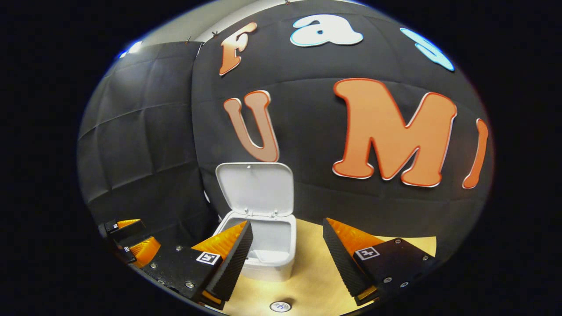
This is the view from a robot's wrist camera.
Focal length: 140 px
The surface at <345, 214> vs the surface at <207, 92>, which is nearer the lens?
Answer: surface at <345, 214>
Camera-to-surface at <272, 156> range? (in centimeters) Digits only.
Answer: 52.8
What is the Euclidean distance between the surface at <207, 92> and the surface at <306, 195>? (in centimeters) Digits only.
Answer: 75.9
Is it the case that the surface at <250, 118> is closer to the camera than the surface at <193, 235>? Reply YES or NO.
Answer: YES.
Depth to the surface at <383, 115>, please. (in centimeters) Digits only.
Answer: 26.0
